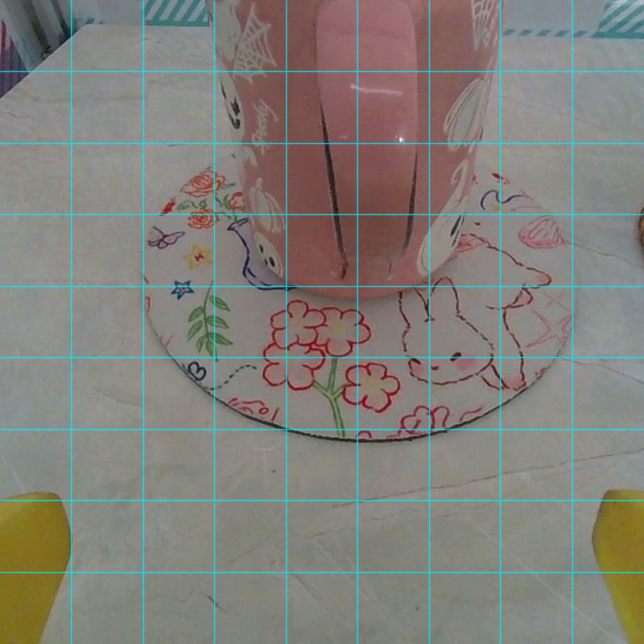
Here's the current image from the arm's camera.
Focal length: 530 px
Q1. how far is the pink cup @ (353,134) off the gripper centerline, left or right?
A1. right by 5 millimeters

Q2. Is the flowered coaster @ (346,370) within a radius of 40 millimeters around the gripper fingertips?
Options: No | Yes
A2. No

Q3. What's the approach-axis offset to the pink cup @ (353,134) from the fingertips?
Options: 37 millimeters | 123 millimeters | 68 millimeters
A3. 37 millimeters

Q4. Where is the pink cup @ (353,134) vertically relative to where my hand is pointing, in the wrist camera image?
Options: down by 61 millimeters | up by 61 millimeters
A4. up by 61 millimeters

